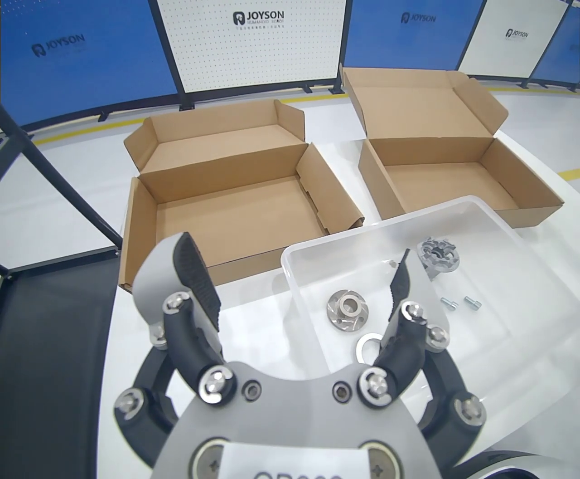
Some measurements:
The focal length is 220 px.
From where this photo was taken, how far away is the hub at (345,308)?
roughly 12.0 inches
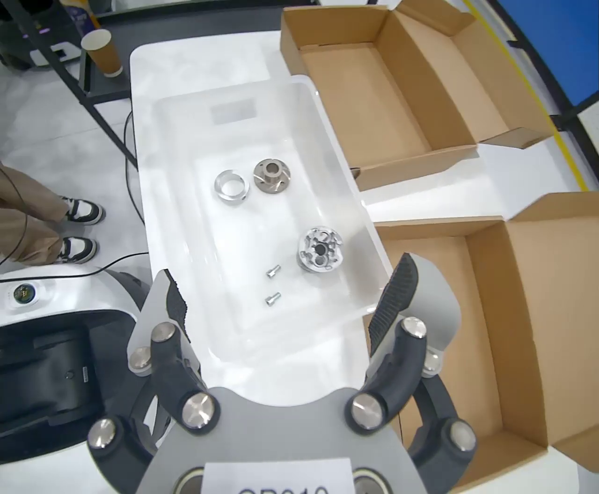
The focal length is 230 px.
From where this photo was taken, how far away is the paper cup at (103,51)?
roughly 20.2 inches
